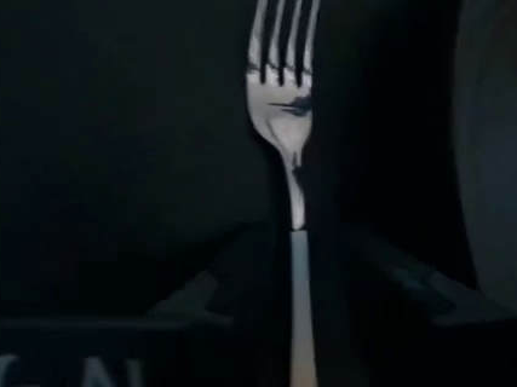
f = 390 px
you're the gripper. is the tines at pixel column 296, row 12 less than 7 inches from your fingertips?
Yes.
